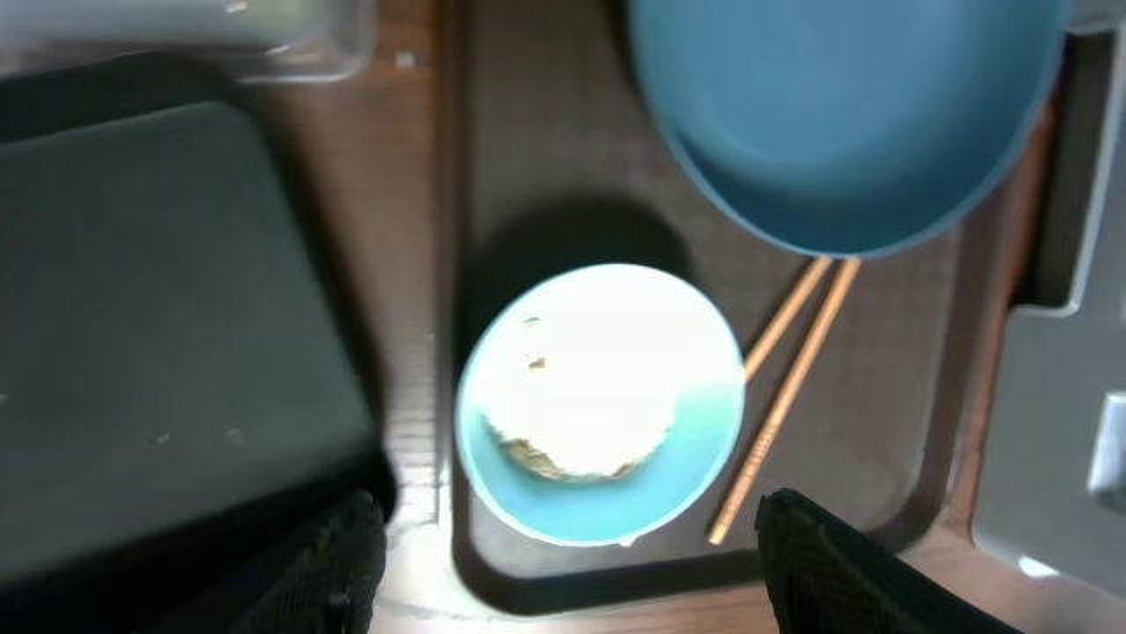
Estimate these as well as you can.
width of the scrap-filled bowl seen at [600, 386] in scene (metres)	0.121
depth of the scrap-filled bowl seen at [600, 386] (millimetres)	264
